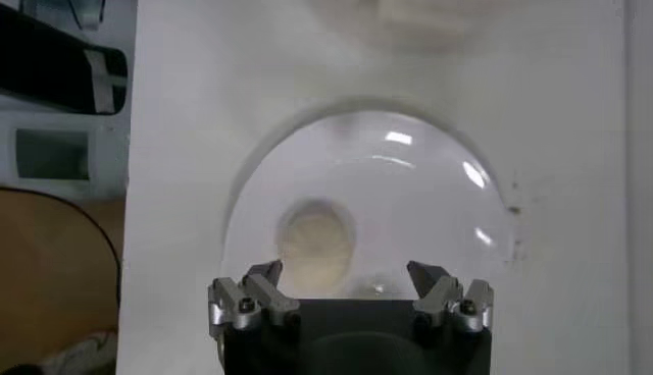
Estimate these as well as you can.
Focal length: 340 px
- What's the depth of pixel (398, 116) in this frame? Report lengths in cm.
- Around 36.9 cm
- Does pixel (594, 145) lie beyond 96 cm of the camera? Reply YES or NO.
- NO
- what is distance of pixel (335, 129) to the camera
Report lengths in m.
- Around 0.362 m
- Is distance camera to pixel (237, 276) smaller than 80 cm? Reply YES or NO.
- YES
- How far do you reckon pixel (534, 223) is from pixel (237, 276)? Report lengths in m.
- Around 0.354 m
